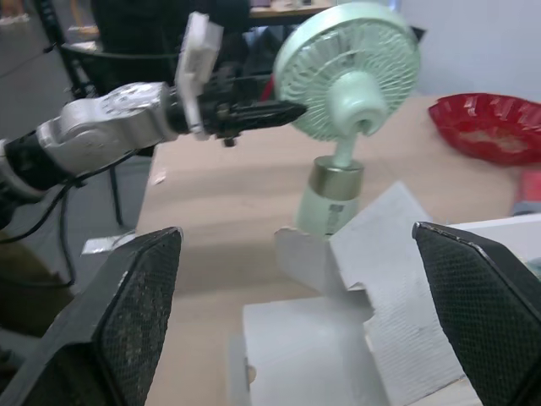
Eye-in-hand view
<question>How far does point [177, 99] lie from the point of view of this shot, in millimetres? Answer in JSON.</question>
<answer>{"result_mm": 315}</answer>
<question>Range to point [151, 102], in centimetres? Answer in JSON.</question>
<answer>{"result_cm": 30.4}</answer>
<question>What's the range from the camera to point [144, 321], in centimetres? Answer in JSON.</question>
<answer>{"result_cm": 7.0}</answer>
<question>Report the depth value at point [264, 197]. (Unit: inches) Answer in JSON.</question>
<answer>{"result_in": 18.6}</answer>
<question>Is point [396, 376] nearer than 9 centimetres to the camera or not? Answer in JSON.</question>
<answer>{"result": false}</answer>
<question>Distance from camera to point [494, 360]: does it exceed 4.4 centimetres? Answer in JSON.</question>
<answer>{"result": true}</answer>
